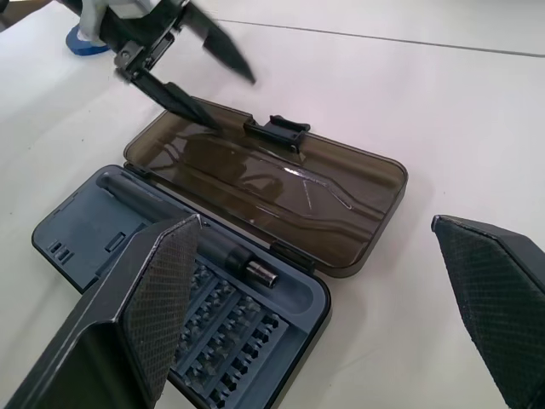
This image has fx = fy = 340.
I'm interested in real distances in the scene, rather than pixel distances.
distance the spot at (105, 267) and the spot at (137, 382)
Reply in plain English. About 17.0 cm apart.
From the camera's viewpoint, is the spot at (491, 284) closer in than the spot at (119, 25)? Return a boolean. True
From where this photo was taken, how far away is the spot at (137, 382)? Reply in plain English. Estimated at 6.2 cm.
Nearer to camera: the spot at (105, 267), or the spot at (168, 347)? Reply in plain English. The spot at (168, 347) is in front.
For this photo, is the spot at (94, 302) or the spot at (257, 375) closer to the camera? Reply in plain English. That's the spot at (94, 302).
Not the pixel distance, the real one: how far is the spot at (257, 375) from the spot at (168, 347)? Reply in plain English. It comes to 9.6 cm.
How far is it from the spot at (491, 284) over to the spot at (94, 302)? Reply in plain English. I'd say 8.2 cm.
